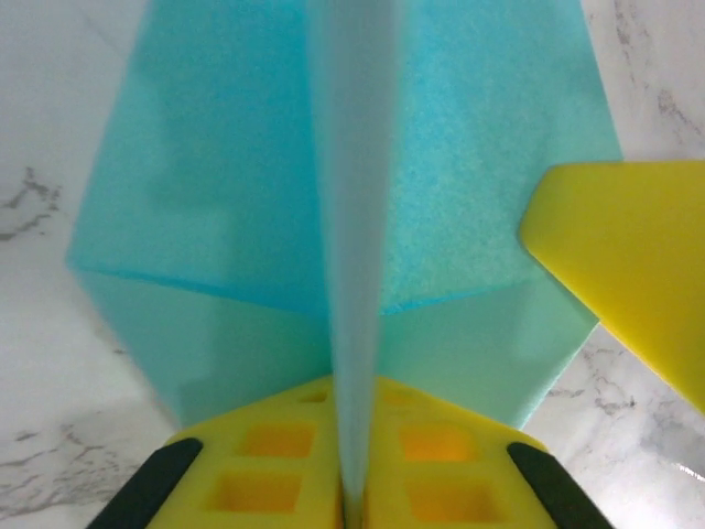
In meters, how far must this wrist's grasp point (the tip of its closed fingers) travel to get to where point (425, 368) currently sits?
0.025

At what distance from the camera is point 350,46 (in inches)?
3.30

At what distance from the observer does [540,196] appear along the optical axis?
0.373 feet

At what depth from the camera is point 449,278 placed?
110mm

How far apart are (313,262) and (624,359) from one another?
5.22 inches

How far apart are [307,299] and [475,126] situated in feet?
0.188

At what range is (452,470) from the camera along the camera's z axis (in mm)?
57

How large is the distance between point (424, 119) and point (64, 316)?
3.15 inches

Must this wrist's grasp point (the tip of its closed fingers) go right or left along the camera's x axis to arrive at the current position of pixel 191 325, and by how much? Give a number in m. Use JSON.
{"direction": "left", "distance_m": 0.031}

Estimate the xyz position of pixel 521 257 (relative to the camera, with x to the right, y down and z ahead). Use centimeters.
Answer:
(4.7, -0.1, 12.0)

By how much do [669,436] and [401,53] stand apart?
0.205 meters

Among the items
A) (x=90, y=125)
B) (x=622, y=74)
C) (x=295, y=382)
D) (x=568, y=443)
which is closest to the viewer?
(x=90, y=125)

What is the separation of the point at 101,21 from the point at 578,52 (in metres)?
0.109

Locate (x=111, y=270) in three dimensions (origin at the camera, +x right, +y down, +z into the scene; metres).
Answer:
(-0.040, 0.001, 0.072)

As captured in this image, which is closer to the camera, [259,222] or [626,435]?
[259,222]

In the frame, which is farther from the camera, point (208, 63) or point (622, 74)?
point (622, 74)

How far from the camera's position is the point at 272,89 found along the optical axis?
0.254ft

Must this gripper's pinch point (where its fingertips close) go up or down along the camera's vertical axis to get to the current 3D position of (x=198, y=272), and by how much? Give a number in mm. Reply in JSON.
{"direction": "up", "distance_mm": 28}

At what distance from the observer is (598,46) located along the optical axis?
11.5 cm

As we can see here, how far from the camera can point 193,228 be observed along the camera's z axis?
7.6cm

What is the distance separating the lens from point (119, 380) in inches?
3.02

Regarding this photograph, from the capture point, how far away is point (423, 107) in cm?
9.5

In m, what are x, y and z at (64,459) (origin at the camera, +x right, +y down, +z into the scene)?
(-0.051, 0.035, 0.075)

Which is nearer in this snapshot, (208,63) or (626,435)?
(208,63)

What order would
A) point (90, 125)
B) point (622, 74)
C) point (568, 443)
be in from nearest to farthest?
point (90, 125) < point (622, 74) < point (568, 443)

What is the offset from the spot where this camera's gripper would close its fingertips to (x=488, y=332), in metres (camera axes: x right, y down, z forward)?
(0.037, -0.010, 0.024)
